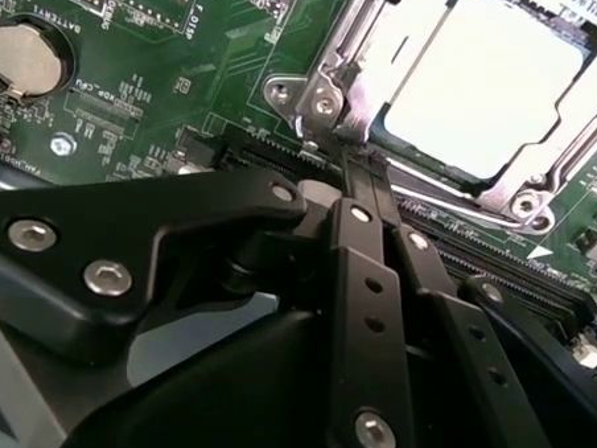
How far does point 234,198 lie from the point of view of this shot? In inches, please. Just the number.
4.0
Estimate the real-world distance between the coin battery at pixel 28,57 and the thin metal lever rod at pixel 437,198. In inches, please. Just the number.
4.9
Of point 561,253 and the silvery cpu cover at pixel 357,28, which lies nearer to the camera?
silvery cpu cover at pixel 357,28
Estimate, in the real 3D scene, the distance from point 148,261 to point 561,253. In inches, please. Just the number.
5.8
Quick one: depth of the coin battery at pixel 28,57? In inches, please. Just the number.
5.6
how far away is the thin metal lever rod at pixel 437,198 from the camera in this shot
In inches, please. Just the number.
6.4
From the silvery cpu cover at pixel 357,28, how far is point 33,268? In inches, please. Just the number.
3.9
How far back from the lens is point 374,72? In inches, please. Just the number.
5.4
